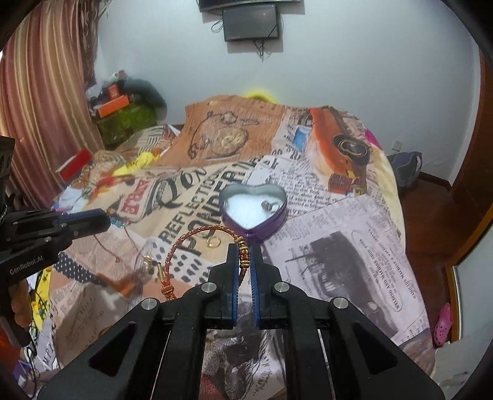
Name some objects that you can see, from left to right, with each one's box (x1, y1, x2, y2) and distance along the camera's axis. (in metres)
1. green box: [95, 102, 157, 150]; 1.317 m
2. orange box: [97, 95, 129, 118]; 1.137 m
3. orange box: [108, 84, 120, 100]; 1.095 m
4. gold ring: [143, 255, 153, 266]; 0.221 m
5. gold ring: [207, 236, 221, 248]; 0.259 m
6. purple heart-shaped box: [219, 184, 287, 245]; 0.259 m
7. silver ring: [261, 200, 280, 212]; 0.264 m

